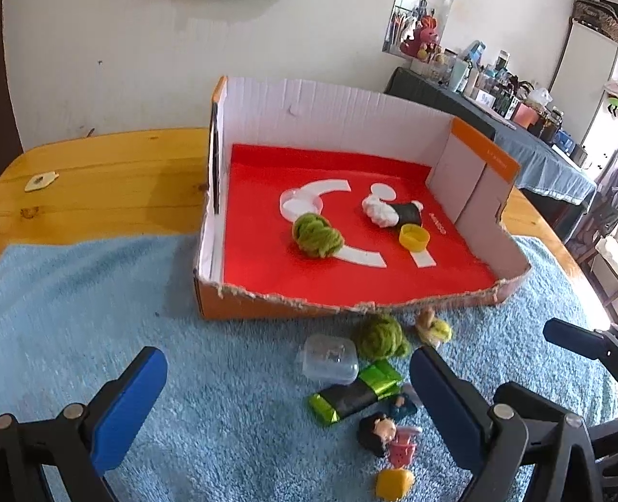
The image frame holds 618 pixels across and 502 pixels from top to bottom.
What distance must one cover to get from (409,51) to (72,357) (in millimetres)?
1545

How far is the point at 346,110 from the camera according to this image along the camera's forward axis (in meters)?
0.305

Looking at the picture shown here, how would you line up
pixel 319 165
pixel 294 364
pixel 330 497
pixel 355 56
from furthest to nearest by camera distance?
pixel 355 56 → pixel 319 165 → pixel 294 364 → pixel 330 497

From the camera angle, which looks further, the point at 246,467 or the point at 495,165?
the point at 495,165

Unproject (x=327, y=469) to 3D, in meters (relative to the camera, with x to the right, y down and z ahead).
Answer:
(0.013, 0.126, 0.137)

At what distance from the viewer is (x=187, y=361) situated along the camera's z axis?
0.166 metres

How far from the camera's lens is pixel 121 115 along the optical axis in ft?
3.340

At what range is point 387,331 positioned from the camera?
7.01 inches

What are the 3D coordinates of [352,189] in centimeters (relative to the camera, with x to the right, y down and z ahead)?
(5.1, -7.2, 33.7)

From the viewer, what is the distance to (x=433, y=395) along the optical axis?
88 mm

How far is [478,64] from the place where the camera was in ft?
3.726

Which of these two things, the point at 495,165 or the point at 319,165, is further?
the point at 319,165

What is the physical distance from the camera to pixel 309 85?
11.02 inches

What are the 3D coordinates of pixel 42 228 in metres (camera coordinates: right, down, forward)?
(-0.280, -0.029, 0.216)

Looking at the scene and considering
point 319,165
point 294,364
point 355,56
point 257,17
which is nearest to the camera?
point 294,364

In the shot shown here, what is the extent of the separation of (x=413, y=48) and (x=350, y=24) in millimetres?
323

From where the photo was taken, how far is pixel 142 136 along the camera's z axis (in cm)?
36.9

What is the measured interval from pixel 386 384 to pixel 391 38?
143.3cm

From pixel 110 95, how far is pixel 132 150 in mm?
1013

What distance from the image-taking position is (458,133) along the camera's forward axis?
312mm

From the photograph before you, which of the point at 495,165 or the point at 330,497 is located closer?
the point at 330,497

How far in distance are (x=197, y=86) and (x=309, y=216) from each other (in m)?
1.148

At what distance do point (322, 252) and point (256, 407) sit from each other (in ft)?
0.412
